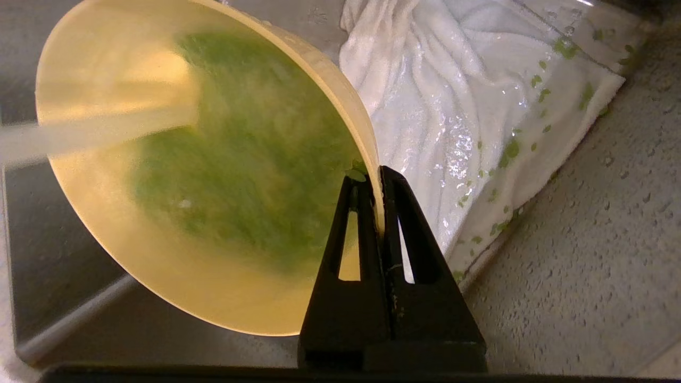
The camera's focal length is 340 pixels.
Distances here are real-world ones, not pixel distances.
how far between the spot at pixel (483, 268) and the spot at pixel (491, 252)
Round it.
2 cm
what depth is the spot at pixel (491, 252) at
A) 37 cm
B) 24 cm
A
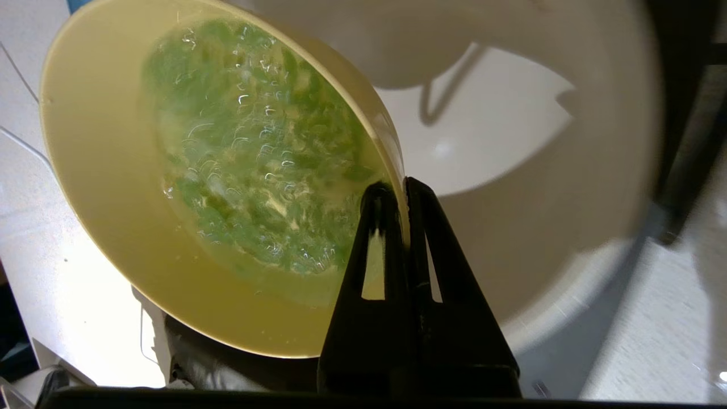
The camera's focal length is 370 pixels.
how far between the spot at pixel (84, 360) and the spot at pixel (54, 18)
A) 33 cm
B) 65 cm
B
what depth is the spot at pixel (84, 360) at
A) 75 cm
B) 35 cm
C) 7 cm
D) 16 cm
A
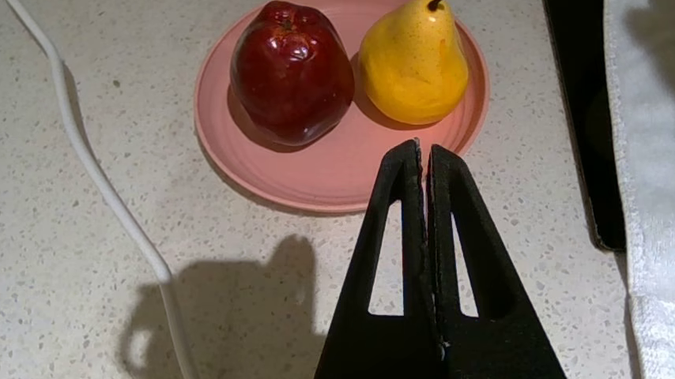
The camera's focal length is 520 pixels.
how far between the spot at pixel (38, 142) and the spot at pixel (58, 58)
A) 8 cm
B) 14 cm
A
what depth is the spot at pixel (616, 372) at
A) 12 cm
B) 26 cm
C) 2 cm
D) 5 cm
B
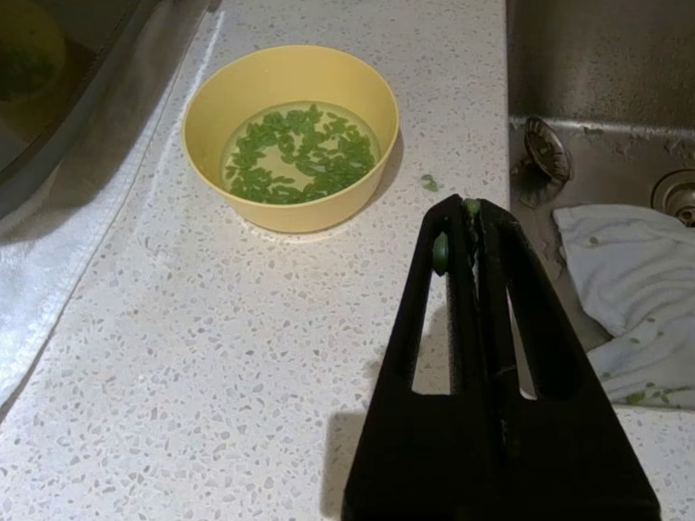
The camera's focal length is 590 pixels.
how far between the spot at pixel (674, 287) and the spot at pixel (175, 176)
A) 65 cm
B) 39 cm
C) 108 cm
D) 24 cm
B
what depth is the spot at pixel (98, 201) at
A) 39 cm
B) 62 cm
A
